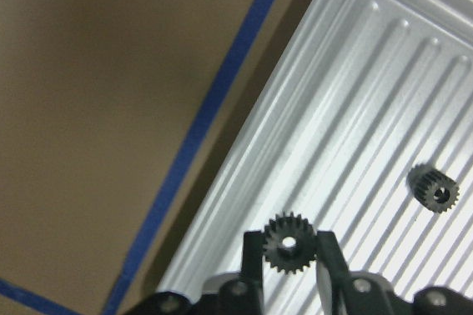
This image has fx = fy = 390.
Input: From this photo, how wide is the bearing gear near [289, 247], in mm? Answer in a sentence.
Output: The span of the bearing gear near [289, 247] from edge to edge is 20 millimetres.
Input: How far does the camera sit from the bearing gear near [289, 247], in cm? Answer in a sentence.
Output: Relative to the camera, the bearing gear near [289, 247] sits at a depth of 14.9 centimetres.
